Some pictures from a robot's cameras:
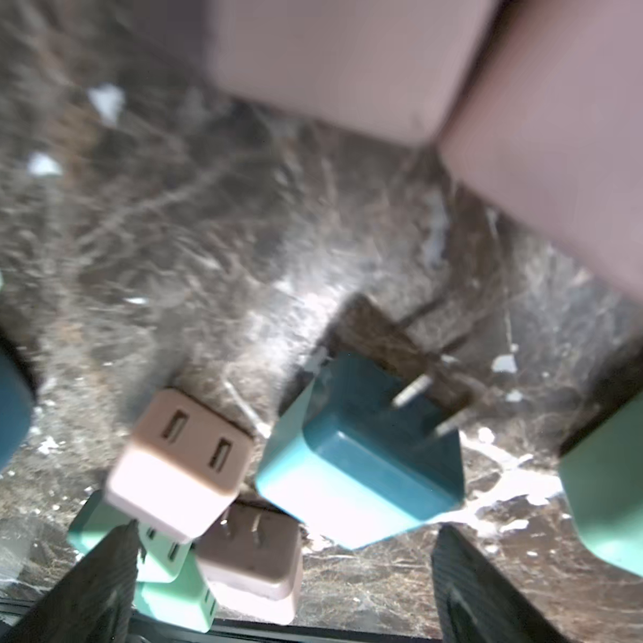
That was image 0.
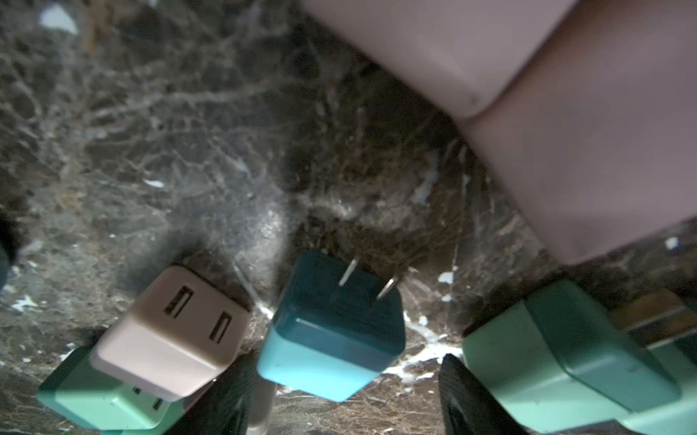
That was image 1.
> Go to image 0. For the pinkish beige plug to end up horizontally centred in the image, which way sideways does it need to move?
Right
